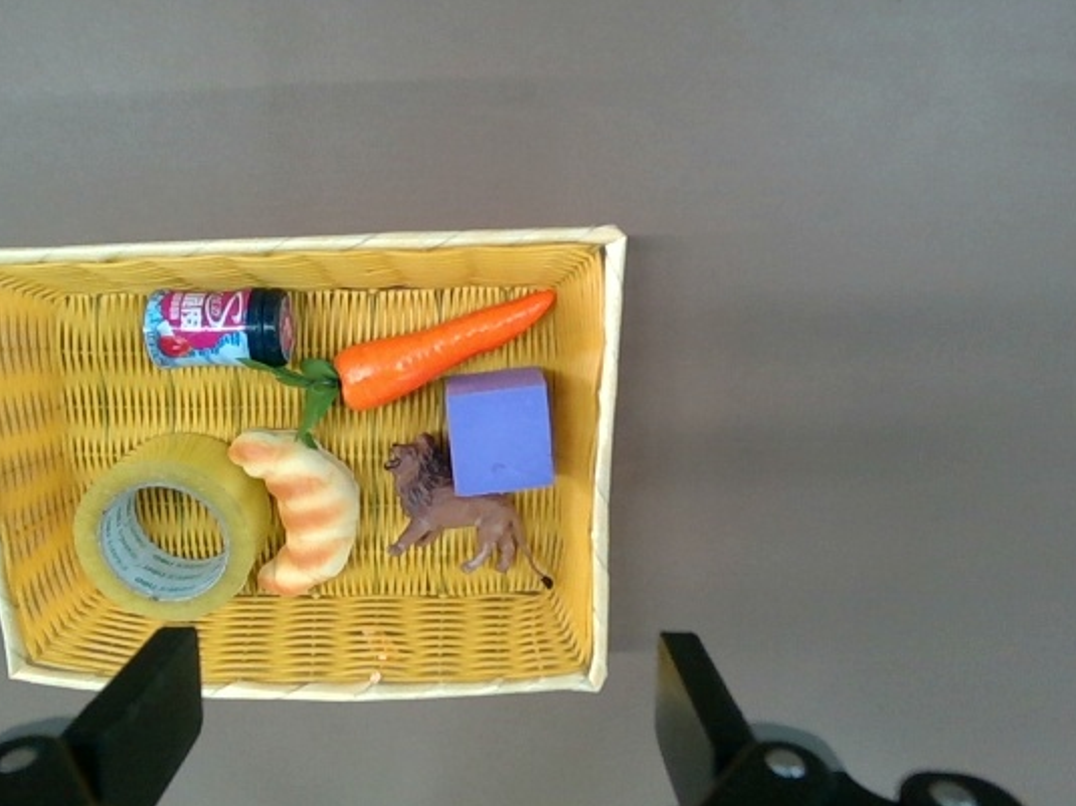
- Would tapping the tape from the right move it closer to the middle of the image?
(A) no
(B) yes
- A
- For someone facing the lens head-on, which arm, right or left, could reach the tape without crossing their body?
(A) left
(B) right
- B
